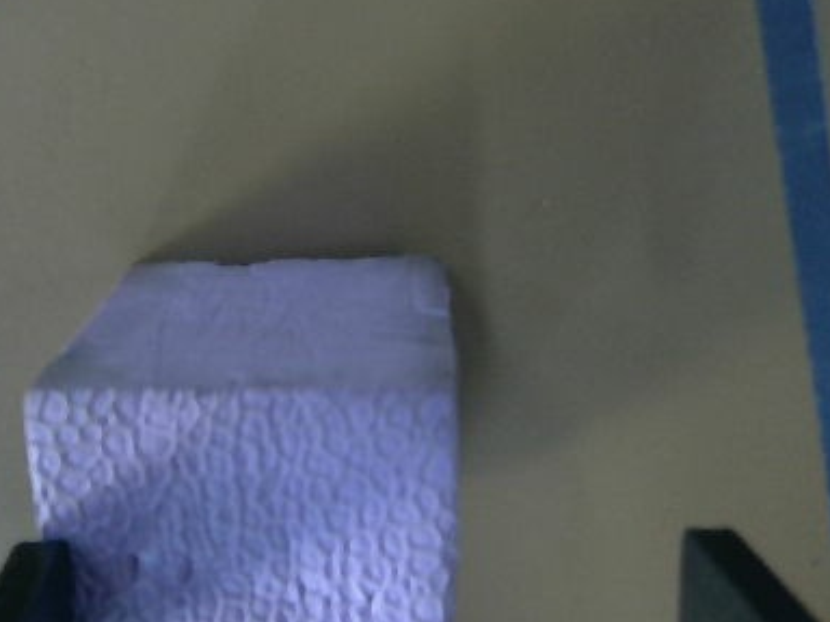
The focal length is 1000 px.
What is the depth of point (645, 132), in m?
0.18
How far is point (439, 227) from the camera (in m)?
0.19
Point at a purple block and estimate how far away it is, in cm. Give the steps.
Pixel: (249, 495)
Opposite edges: (31, 484), (457, 484)
Apparent size = 457 − 31 = 426 px
True size ≈ 5.9 cm
Depth = focal length × true size / apparent size = 1000 × 5.9 / 426 = 13.8 cm
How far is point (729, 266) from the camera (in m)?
0.19
